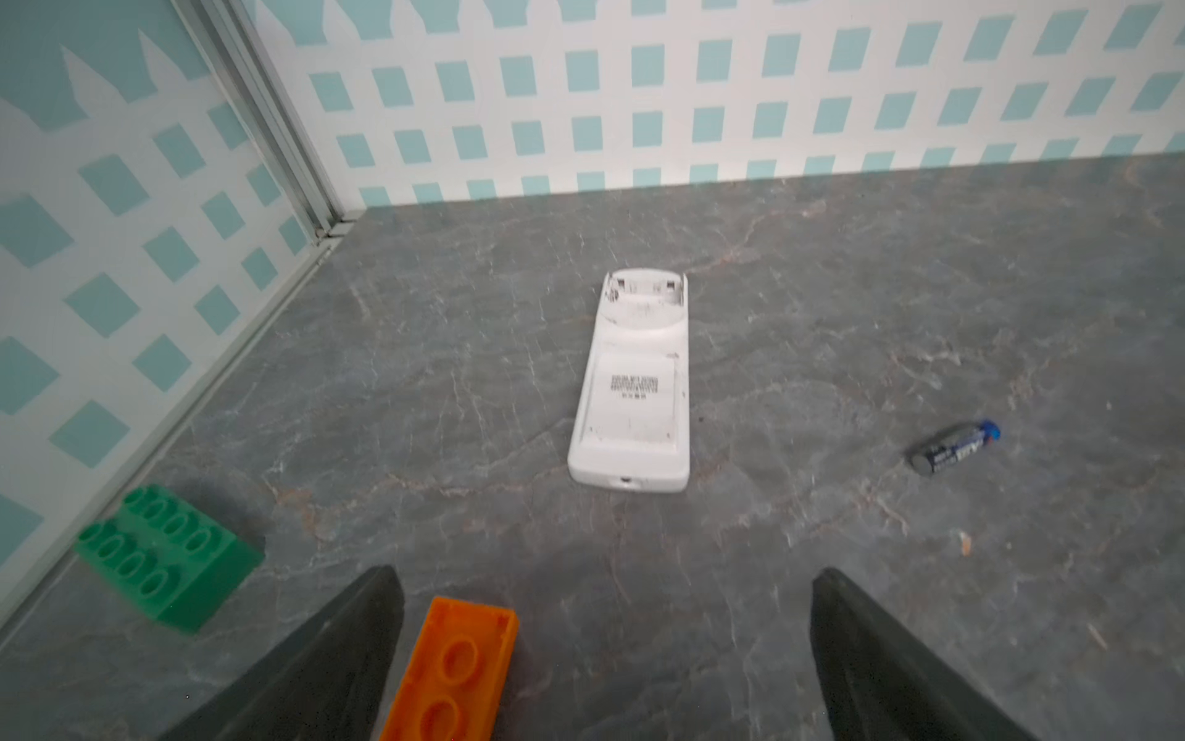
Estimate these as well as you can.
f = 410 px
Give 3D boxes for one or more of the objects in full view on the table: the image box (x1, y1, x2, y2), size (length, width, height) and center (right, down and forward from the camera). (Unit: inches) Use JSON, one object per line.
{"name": "white remote control", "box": [568, 269, 690, 492], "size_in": [5.6, 2.1, 0.8], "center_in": [1.0, -0.1, 9.1]}

